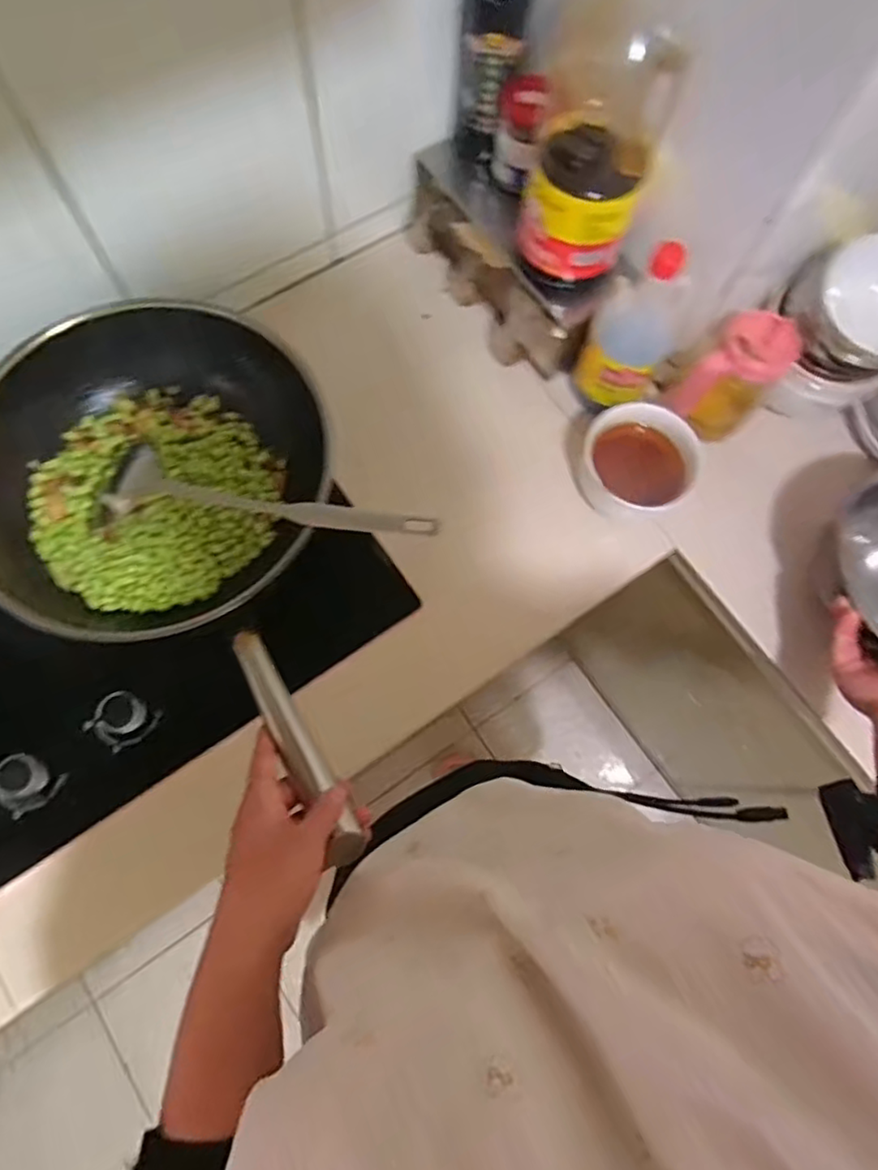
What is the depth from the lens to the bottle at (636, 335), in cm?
67.0
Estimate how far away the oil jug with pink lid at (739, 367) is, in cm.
69.4
